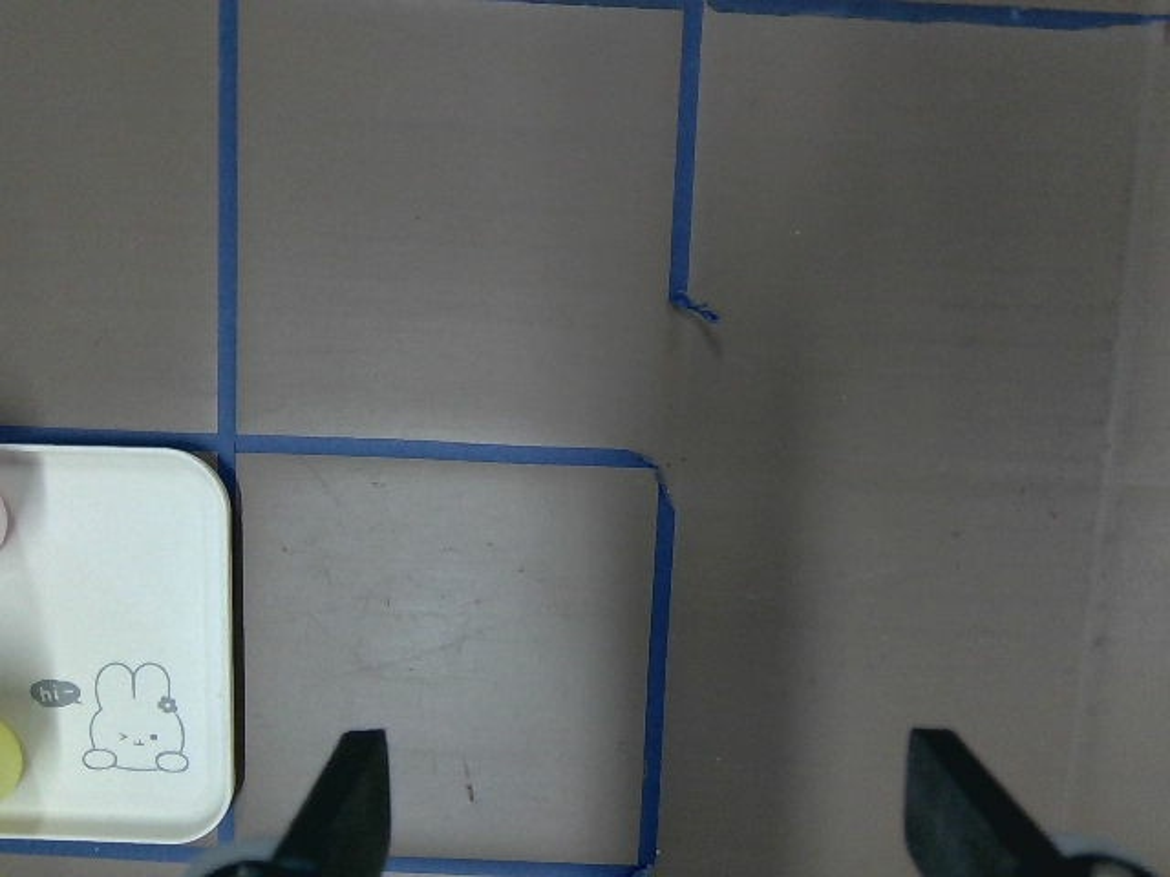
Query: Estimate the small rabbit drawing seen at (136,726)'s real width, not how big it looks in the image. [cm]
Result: Something like 5 centimeters.
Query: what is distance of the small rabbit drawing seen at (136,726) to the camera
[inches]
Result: The camera is 19 inches from the small rabbit drawing seen at (136,726).
